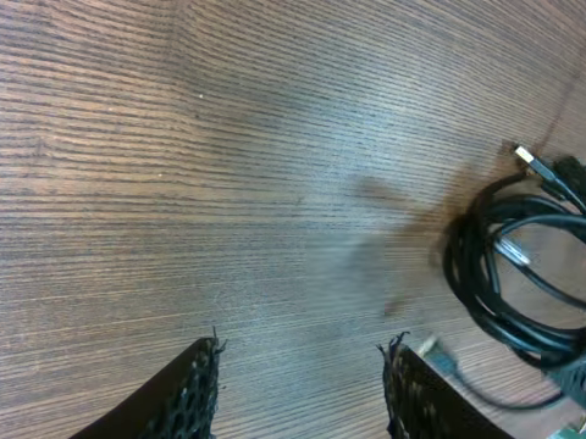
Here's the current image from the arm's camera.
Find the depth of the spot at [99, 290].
about 158 mm
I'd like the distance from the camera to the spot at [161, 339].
about 181 mm
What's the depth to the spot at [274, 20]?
about 149 mm
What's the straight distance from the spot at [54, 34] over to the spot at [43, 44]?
about 4 mm
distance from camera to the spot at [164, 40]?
about 134 mm
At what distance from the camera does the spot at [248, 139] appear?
about 163 mm
